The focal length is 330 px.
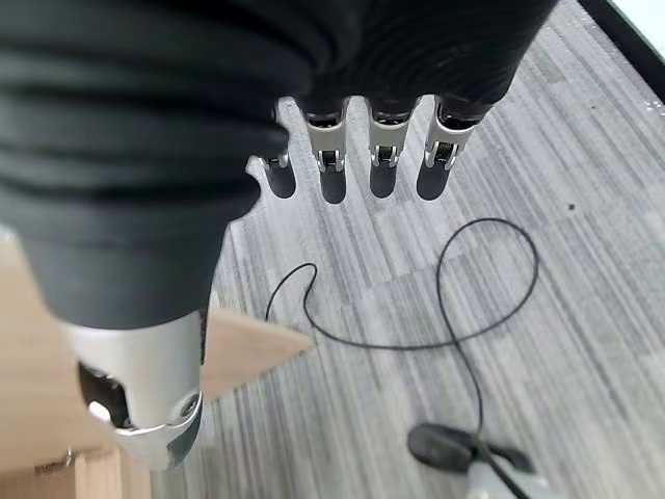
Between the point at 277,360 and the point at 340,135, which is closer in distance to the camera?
the point at 340,135

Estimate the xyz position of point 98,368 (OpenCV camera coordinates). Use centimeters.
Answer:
(-4.2, 2.0, 6.4)

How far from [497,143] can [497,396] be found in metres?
0.492

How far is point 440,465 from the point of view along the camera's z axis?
1.721 feet

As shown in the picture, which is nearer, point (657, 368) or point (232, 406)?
point (657, 368)

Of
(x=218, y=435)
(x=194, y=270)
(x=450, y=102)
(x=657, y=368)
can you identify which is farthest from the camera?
(x=218, y=435)

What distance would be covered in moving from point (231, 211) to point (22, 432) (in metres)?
0.509

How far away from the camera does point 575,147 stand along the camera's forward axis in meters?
0.634

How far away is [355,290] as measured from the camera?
0.659 m

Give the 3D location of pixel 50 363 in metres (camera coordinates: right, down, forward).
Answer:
(-0.230, 0.084, 0.285)

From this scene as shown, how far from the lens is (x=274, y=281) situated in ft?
2.354

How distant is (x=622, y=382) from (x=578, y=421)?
0.304 ft

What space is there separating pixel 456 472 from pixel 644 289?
0.427 meters

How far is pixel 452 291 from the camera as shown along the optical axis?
60.9cm

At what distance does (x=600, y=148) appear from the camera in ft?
2.039

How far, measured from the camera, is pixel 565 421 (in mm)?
504

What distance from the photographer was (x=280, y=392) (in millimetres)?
640

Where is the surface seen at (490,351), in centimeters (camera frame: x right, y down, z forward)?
(29.9, 14.5, 56.1)

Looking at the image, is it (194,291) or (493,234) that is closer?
(194,291)

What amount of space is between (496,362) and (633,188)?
0.405m

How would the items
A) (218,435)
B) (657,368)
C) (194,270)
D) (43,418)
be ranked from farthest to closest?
(218,435) → (657,368) → (43,418) → (194,270)

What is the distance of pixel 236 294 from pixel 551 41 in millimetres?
902

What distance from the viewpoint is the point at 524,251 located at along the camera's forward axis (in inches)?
23.50
